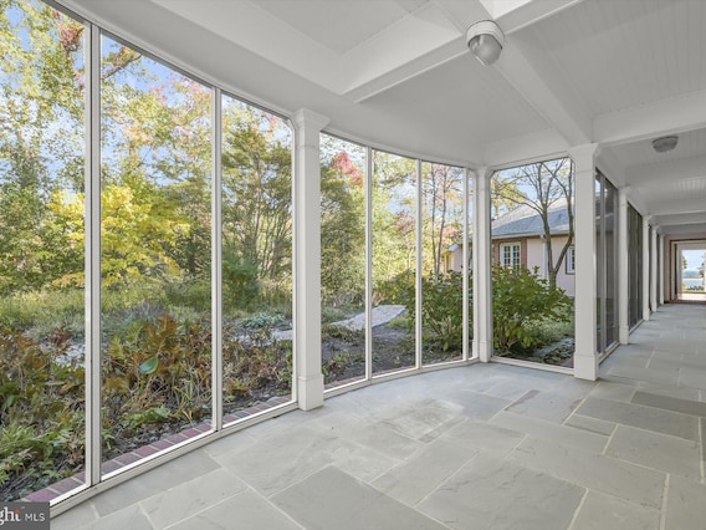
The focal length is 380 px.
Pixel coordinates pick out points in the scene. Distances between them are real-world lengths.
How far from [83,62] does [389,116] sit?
7.66 feet

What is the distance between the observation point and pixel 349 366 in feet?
12.6

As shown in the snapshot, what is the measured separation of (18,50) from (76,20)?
1.13 feet

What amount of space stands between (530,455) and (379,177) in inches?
109

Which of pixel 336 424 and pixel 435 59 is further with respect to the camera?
pixel 336 424

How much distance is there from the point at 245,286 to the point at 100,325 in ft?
3.30

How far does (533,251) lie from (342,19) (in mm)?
3428

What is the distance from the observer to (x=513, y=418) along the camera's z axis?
9.63ft

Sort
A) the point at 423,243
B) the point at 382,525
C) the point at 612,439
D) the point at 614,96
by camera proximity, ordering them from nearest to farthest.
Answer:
the point at 382,525, the point at 612,439, the point at 614,96, the point at 423,243

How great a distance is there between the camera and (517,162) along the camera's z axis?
14.8 feet

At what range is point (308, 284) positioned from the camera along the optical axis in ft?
10.5

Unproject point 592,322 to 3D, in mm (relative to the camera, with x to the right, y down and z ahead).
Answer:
(2515, 608, 3958)

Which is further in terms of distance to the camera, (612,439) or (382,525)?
(612,439)

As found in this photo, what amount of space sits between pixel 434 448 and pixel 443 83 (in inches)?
107

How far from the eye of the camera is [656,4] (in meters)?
2.12

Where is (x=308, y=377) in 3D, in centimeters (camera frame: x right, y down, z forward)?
(-36, 93, 318)

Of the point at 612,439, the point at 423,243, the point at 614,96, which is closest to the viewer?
the point at 612,439

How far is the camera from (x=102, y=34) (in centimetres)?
208

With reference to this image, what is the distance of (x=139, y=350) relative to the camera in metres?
2.31

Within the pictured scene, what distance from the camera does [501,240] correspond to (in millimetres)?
4774

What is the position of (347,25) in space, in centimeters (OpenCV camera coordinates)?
(-3, -153, 244)

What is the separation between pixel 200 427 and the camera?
264cm

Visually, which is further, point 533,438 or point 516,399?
point 516,399
